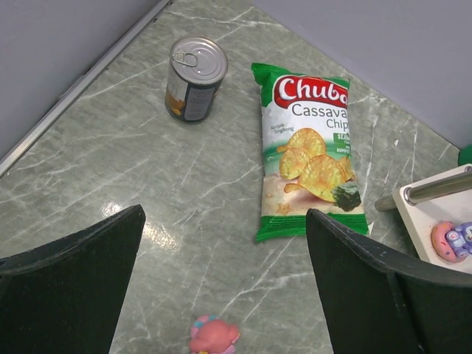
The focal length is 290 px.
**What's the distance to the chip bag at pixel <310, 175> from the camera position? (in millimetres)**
400

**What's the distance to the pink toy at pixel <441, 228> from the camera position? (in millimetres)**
431

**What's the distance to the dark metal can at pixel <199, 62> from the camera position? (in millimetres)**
367

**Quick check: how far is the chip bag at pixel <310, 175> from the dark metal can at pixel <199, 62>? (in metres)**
0.210

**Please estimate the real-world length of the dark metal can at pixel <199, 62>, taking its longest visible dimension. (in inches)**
4.8

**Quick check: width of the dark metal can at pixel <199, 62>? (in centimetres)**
6.9

